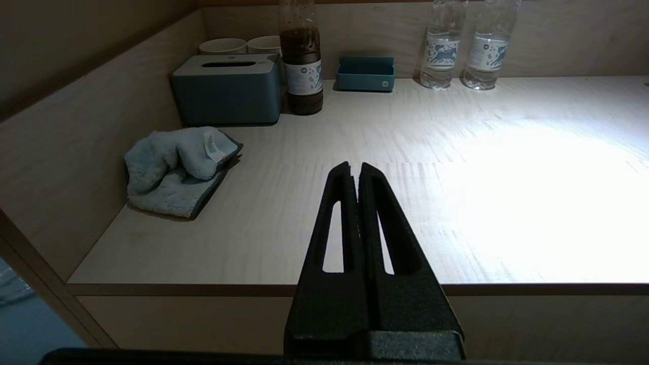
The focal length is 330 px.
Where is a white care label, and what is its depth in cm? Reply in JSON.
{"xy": [440, 51], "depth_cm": 61.7}
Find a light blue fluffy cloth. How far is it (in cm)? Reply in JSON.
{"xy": [176, 174], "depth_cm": 41.5}
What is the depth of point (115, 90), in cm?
38.5
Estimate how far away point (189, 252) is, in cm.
34.1
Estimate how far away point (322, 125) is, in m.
0.551
